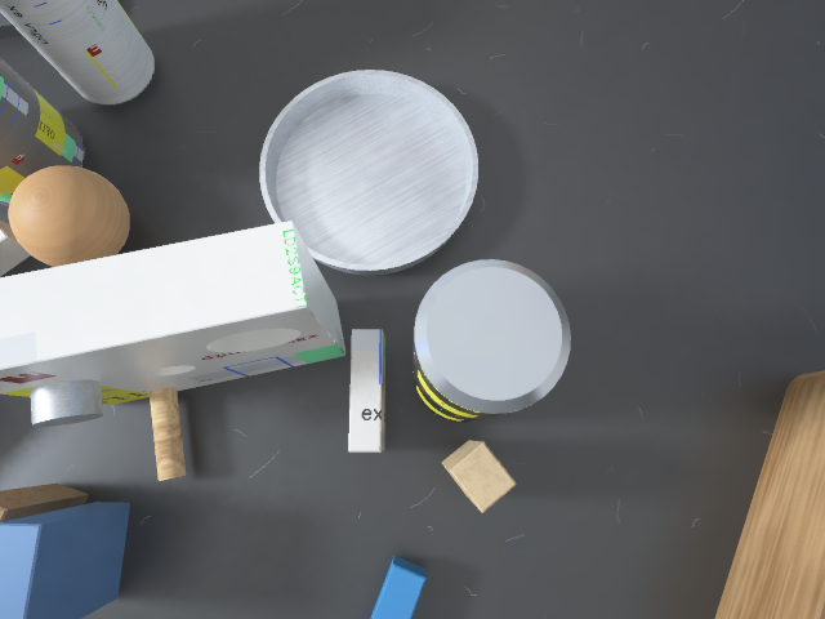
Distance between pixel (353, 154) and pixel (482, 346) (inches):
7.9
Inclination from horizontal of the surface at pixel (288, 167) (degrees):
0
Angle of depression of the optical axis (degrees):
77
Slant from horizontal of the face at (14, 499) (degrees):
90
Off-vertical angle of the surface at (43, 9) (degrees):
0
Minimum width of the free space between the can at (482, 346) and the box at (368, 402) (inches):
0.6
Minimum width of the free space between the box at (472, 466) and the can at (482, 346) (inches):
0.4
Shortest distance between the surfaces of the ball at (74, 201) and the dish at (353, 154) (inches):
3.0
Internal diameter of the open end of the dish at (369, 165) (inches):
4.8
